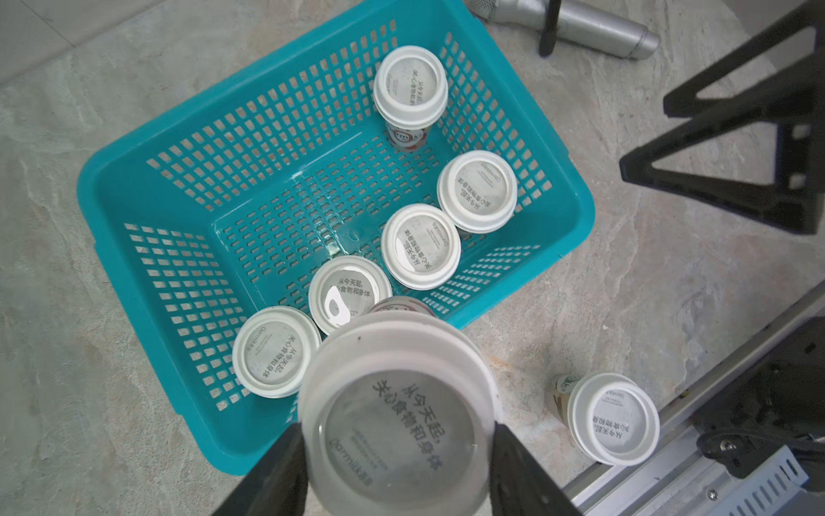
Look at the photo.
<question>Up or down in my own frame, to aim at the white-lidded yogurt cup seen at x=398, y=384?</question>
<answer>up</answer>
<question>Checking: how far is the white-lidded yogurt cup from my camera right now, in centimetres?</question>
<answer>8.5 cm</answer>
